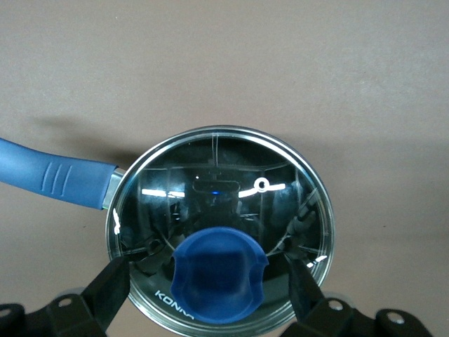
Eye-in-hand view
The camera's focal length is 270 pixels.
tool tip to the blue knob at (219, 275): 8mm
